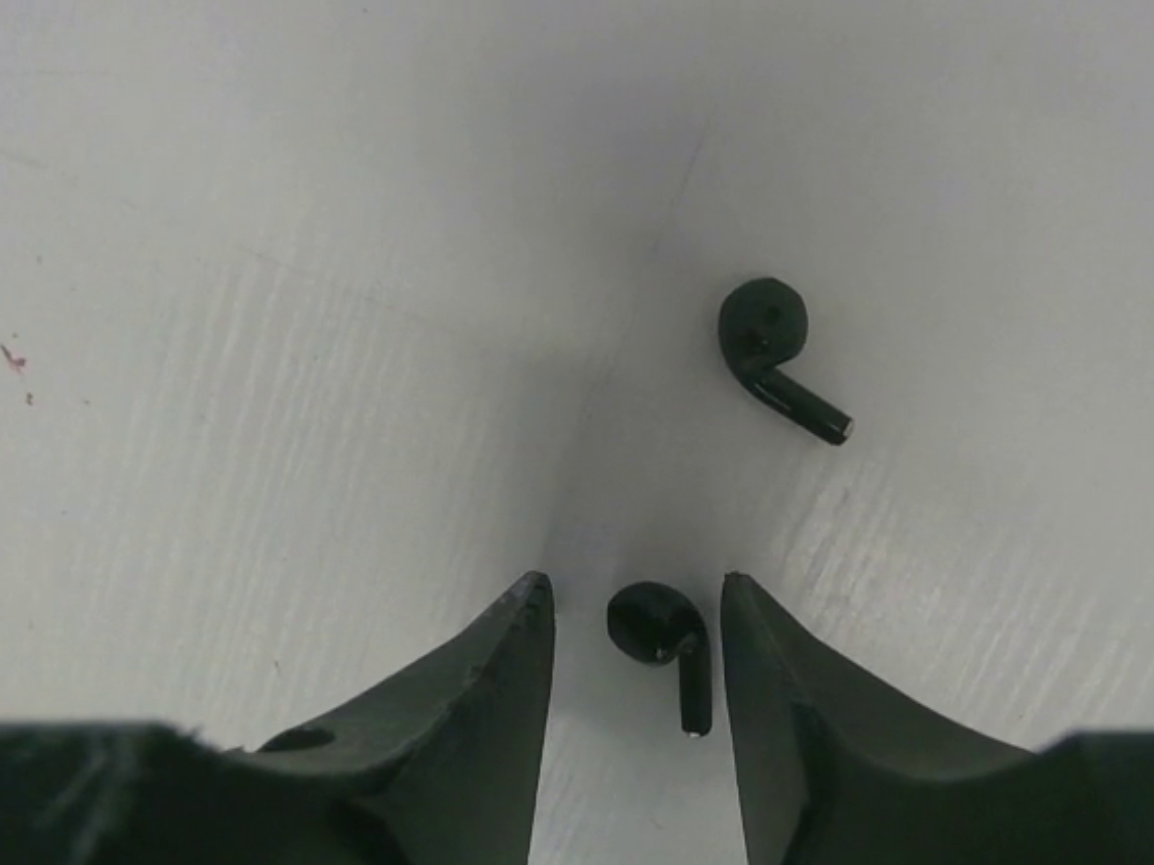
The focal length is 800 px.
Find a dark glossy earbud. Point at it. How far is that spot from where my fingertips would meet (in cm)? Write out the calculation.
Where the fingertips would meet: at (637, 591), depth: about 14.9 cm
Dark glossy earbud: at (653, 622), depth: about 14.7 cm
Ahead = object depth - fingertip depth = 14.7 - 14.9 = -0.2 cm
Right of the fingertips: about 0.3 cm
Down from the fingertips: about 0.6 cm
Total distance = sqrt(ahead^2 + right^2 + down^2) = sqrt((-0.2)^2 + 0.3^2 + 0.6^2) = 0.7 cm
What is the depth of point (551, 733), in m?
0.158
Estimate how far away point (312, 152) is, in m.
0.139
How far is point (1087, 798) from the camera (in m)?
0.034
